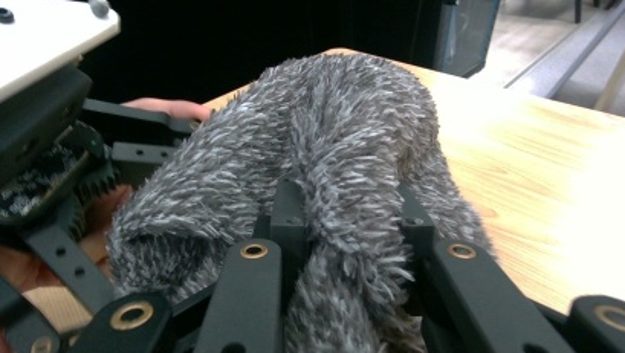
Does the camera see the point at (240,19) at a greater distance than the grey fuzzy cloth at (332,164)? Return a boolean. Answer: True
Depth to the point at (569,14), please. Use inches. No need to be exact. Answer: 102 inches.
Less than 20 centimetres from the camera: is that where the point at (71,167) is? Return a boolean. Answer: True
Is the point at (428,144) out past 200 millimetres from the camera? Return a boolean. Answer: False
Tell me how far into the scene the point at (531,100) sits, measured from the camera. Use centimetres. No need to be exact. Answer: 44 centimetres.
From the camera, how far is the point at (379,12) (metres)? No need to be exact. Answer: 1.35 metres.
